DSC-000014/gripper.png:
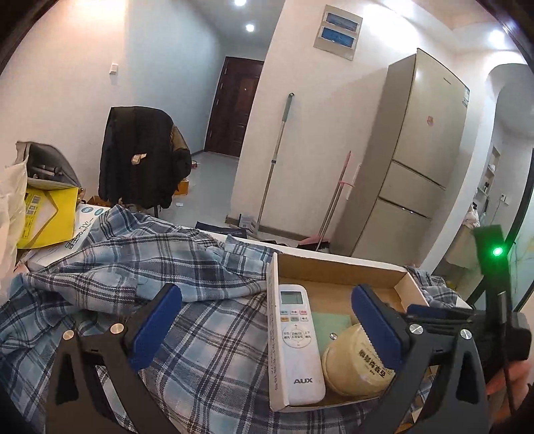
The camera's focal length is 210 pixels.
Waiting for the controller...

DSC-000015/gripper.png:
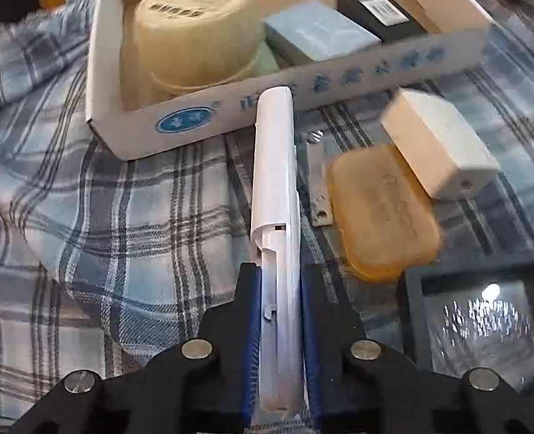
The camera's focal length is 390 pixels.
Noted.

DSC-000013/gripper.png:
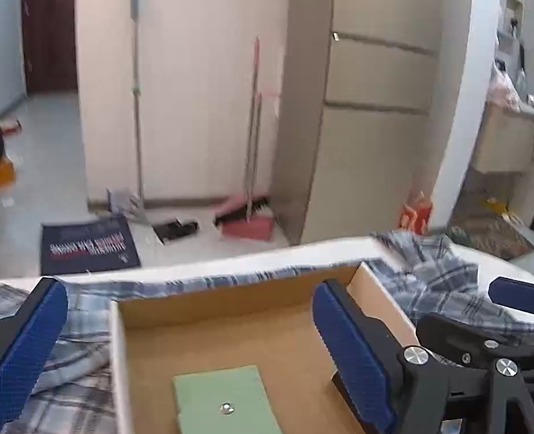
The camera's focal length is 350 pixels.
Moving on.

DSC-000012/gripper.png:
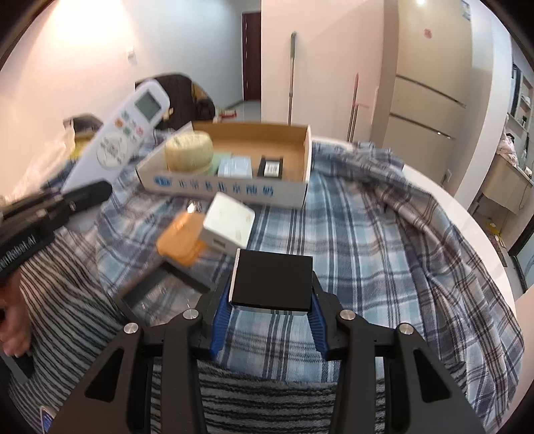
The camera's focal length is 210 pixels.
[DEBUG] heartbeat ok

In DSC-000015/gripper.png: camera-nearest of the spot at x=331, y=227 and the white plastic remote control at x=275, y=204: white plastic remote control at x=275, y=204
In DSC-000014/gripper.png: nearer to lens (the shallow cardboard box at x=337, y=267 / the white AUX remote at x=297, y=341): white AUX remote
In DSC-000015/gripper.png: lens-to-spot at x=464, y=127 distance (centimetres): 16.8
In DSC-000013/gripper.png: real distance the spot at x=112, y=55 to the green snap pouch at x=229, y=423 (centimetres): 149.2
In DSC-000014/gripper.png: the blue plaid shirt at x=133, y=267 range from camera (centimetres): 18.7
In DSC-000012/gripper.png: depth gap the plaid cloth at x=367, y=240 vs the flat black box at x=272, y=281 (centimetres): 11.1
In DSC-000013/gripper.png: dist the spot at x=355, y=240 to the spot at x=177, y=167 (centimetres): 133.9
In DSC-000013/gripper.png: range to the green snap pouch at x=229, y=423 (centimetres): 22.5
